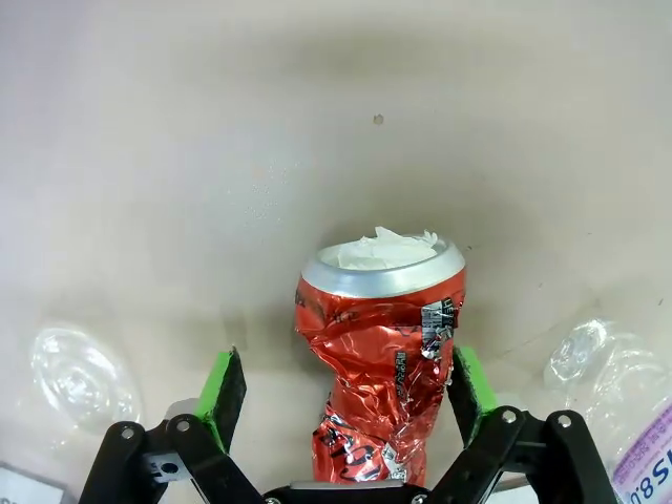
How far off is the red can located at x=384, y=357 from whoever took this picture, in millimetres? 111
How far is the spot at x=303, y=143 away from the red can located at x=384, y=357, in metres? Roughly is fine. 0.08
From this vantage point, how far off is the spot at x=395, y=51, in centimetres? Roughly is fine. 12
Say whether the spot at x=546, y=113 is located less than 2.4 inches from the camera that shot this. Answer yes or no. no
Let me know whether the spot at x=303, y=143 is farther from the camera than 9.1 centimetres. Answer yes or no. yes
